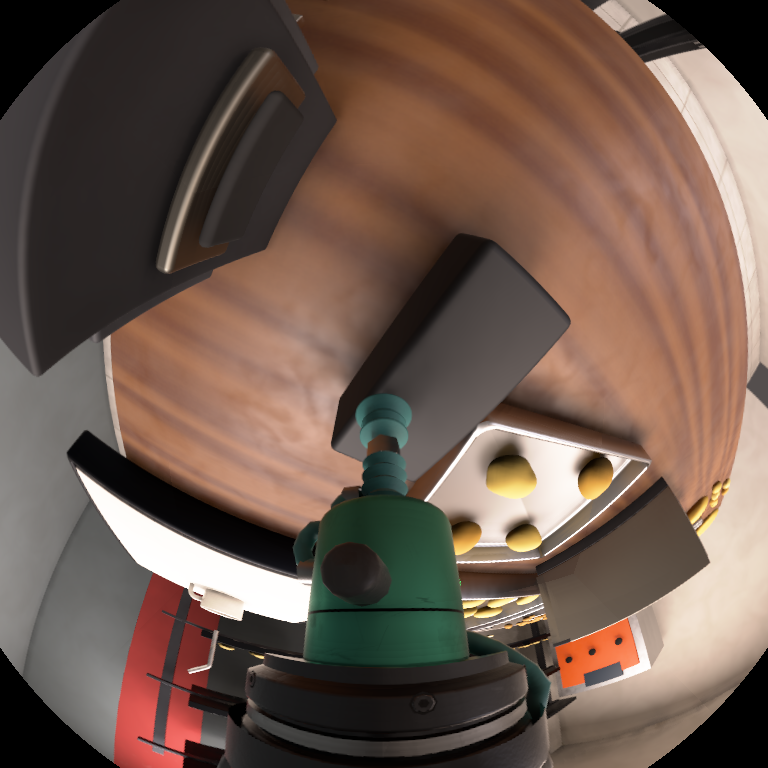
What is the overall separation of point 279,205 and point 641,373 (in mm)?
294

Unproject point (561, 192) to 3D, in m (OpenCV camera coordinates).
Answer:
(0.099, -0.107, 0.109)

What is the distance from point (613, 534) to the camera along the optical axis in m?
0.316

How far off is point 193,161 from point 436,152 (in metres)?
0.117

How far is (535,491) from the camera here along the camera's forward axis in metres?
0.249

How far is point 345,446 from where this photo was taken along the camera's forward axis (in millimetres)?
135

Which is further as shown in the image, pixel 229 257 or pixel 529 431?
pixel 529 431

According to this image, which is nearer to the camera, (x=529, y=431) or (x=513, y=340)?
(x=513, y=340)

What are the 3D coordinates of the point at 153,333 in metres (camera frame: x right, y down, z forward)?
(-0.167, -0.036, 0.153)

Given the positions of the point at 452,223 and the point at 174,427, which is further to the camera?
the point at 174,427

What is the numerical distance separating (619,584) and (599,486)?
284 mm

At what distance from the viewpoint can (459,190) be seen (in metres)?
0.114

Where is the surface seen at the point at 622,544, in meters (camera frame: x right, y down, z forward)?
(0.396, 0.267, 0.291)

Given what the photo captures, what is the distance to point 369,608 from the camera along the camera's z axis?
0.043m

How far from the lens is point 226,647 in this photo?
771mm

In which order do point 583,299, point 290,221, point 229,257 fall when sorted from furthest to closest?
point 583,299 > point 290,221 > point 229,257

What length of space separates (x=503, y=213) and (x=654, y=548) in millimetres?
511

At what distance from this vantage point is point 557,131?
0.287 ft

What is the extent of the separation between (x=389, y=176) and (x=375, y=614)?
16.2 centimetres

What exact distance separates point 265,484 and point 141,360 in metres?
0.159

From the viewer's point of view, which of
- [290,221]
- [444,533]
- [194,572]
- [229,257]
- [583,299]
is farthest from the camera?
[194,572]

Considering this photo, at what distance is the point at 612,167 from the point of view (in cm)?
9.2

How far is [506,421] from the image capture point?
0.538 feet
